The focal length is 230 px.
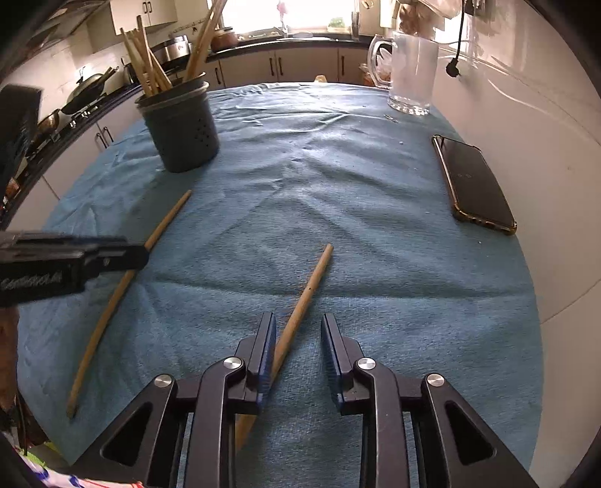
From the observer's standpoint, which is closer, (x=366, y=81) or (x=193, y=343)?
(x=193, y=343)

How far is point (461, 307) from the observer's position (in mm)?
124

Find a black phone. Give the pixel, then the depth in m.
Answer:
(473, 184), 0.181 m

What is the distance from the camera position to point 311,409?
101 millimetres

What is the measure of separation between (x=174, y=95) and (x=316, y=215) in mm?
179

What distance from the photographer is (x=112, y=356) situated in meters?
0.12

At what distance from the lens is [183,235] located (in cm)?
17.4

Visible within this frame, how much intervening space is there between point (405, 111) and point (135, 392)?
0.49 m

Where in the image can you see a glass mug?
(409,71)

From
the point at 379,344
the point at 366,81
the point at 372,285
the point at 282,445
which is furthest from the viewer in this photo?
the point at 366,81

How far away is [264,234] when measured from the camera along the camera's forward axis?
0.17 meters

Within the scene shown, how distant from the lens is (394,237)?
0.16 meters

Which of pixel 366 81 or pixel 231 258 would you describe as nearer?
pixel 231 258

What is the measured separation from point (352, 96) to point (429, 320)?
40.6cm

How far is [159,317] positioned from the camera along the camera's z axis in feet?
0.44

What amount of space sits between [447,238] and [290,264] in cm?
12.6

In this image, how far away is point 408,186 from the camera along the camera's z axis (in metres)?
0.19

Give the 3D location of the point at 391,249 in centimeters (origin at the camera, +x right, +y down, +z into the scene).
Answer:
(6.7, -0.7, 15.4)

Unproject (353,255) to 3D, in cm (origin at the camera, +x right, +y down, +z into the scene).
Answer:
(3.8, -0.3, 15.4)
